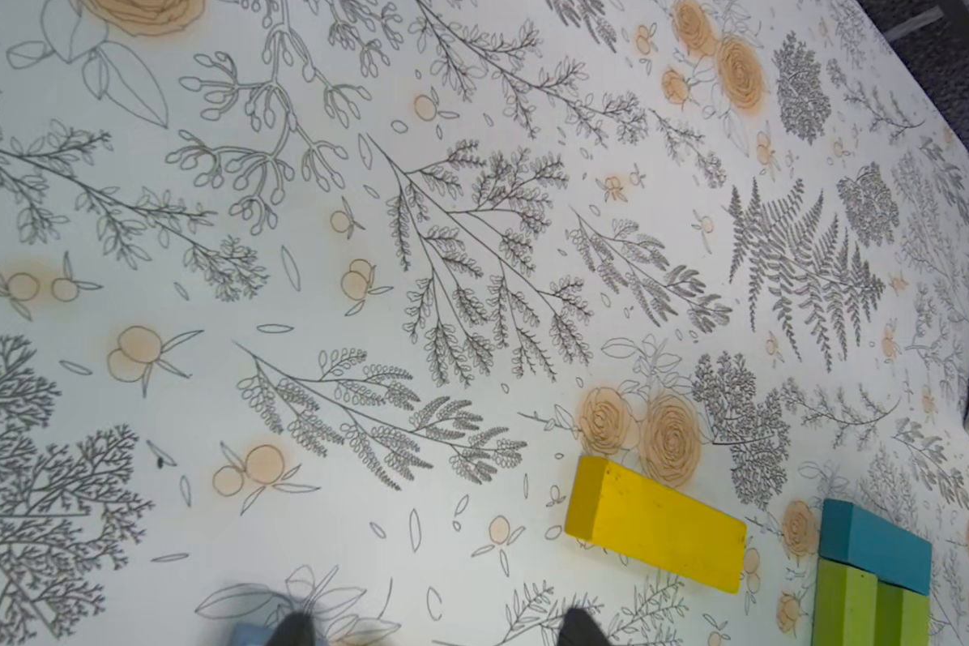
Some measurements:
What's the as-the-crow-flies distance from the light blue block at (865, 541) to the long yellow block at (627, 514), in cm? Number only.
17.8
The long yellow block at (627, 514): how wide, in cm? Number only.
2.9
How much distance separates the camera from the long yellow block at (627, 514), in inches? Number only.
8.3
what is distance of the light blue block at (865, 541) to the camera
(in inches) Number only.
11.4
